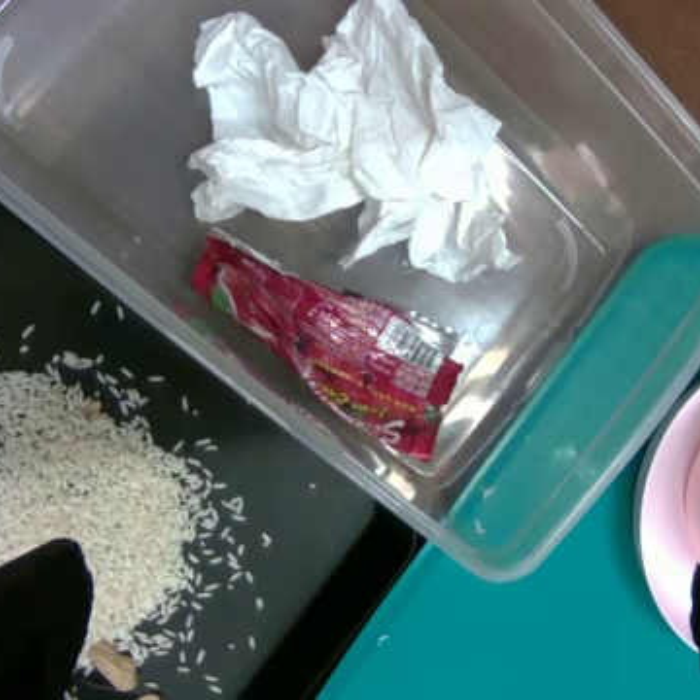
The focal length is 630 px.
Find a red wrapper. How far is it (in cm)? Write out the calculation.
Pixel: (364, 350)
Edges: (193, 284), (445, 401)
Span in the image = sqrt((445 - 193)^2 + (401 - 284)^2) = 278 px
True span: about 12.9 cm
Depth = focal length * true span / span in the image = 630 * 12.9 / 278 = 29.2 cm
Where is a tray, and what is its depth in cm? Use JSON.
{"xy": [559, 634], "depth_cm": 35.5}
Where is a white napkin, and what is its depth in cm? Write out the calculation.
Pixel: (343, 135)
Edges: (214, 140), (494, 140)
Span in the image = 494 - 214 = 280 px
True span: about 12.0 cm
Depth = focal length * true span / span in the image = 630 * 12.0 / 280 = 27.0 cm
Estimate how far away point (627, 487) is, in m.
0.358
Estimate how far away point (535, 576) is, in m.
0.350
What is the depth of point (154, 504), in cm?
30.1
